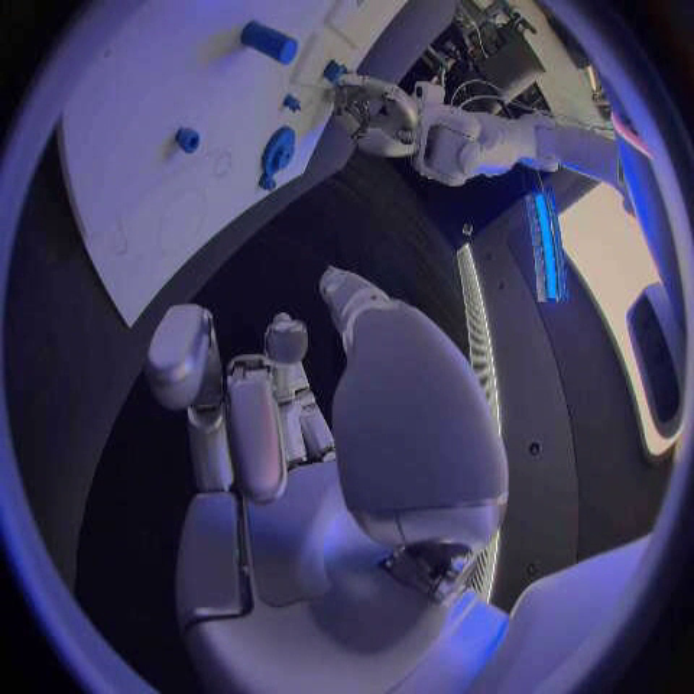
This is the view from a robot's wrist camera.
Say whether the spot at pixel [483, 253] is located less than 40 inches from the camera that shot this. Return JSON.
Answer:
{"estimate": false}
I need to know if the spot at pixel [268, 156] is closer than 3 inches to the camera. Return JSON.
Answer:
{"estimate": false}
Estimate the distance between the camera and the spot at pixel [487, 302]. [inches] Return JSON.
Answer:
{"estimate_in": 81.6}
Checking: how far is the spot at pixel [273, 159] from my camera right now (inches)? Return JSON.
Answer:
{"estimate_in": 8.1}
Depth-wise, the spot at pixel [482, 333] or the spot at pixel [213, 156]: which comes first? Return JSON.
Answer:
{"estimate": "spot at pixel [213, 156]"}
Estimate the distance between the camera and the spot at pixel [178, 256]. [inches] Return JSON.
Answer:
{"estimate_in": 6.5}
